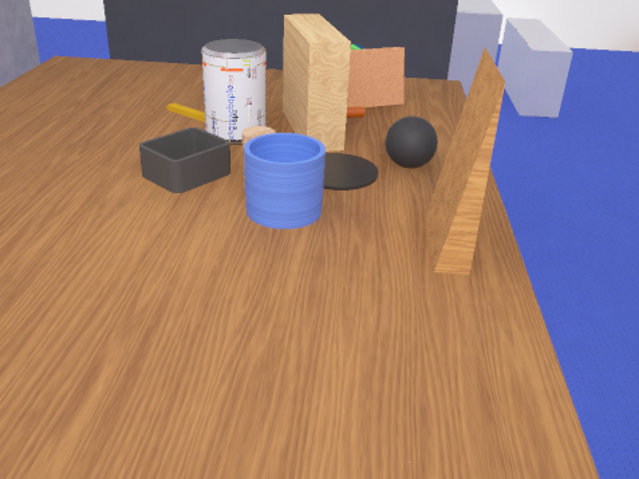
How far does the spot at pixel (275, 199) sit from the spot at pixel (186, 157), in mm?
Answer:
120
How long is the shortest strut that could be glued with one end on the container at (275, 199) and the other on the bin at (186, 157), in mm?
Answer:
60
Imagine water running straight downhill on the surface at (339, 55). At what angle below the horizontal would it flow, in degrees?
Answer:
90
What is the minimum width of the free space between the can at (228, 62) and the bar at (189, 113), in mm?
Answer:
6
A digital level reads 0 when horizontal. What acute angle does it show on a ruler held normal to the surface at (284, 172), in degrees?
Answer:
0
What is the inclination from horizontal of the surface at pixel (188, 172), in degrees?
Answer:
90
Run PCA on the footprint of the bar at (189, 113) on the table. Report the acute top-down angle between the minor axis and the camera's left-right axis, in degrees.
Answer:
56
